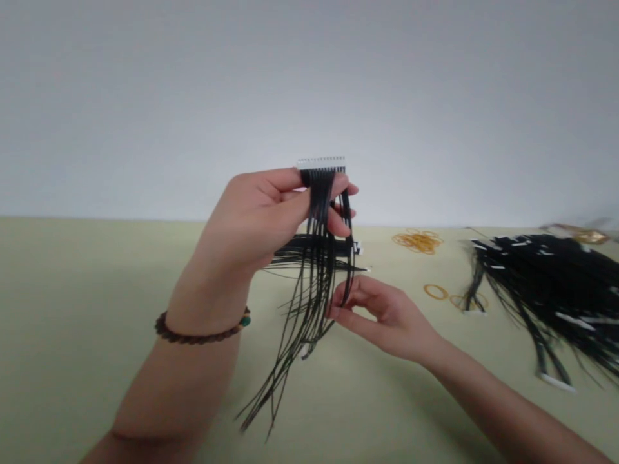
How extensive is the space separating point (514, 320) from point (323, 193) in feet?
1.588

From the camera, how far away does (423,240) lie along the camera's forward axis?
23.34 inches

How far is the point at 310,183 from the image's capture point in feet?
0.426

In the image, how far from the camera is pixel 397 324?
17.3cm

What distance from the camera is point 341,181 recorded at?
131 millimetres

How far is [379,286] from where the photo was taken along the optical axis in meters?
0.193

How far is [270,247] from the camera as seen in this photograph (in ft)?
0.402

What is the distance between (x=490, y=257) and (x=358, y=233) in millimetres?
356

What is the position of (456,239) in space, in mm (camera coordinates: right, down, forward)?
(455, 32, 607)

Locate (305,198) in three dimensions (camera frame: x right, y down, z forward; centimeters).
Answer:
(-0.2, -2.8, 12.5)

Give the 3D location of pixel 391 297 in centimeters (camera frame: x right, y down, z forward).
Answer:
(7.5, 8.0, 18.4)

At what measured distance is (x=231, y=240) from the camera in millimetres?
118

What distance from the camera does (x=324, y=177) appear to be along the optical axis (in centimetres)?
12.8

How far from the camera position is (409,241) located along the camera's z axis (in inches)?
22.85
